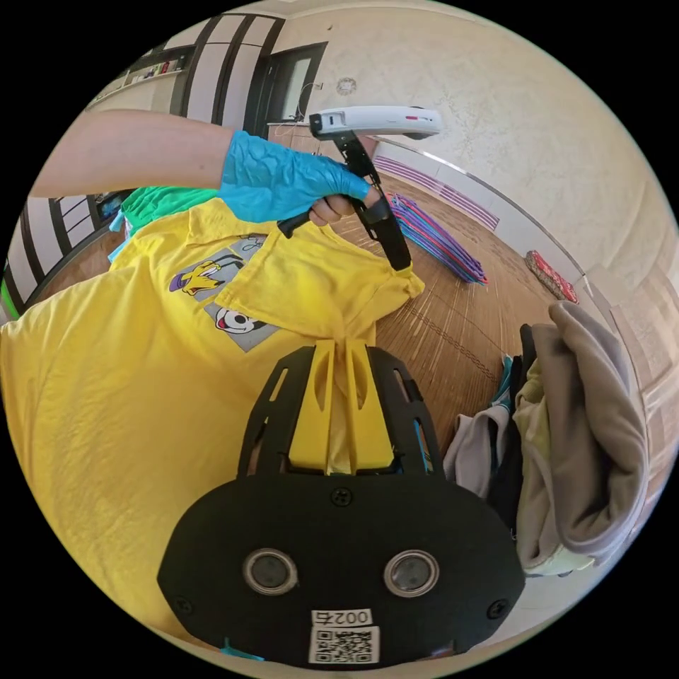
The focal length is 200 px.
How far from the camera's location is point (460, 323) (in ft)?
1.02

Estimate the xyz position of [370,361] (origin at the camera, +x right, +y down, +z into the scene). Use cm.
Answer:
(1.4, 0.9, 9.9)

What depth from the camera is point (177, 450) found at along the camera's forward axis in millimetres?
115

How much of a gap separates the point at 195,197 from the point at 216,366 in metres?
0.44

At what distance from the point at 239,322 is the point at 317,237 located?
0.732 feet

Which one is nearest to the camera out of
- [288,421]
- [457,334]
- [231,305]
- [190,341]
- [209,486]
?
[288,421]

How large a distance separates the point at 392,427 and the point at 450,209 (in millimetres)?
1794

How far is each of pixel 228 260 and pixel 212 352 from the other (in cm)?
14.8

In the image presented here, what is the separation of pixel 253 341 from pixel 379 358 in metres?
0.14

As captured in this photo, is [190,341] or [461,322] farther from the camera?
[461,322]

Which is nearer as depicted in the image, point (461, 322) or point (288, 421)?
point (288, 421)

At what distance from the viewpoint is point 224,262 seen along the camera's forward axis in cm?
23.4

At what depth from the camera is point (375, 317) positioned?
0.808 ft

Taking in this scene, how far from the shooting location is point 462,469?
0.471ft

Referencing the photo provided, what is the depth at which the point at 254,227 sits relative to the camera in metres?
0.28

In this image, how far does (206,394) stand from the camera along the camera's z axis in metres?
0.15

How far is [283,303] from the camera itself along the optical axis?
0.22 metres

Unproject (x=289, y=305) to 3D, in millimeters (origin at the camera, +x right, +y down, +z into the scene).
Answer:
(-60, -44, 220)

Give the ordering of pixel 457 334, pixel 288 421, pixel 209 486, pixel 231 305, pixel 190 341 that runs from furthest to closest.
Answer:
pixel 457 334 > pixel 231 305 > pixel 190 341 > pixel 209 486 > pixel 288 421

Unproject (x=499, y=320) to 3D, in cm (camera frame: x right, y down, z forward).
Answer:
(37.2, -5.4, 37.8)

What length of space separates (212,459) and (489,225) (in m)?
2.13

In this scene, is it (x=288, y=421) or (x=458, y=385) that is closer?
(x=288, y=421)

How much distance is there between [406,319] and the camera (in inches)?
10.82
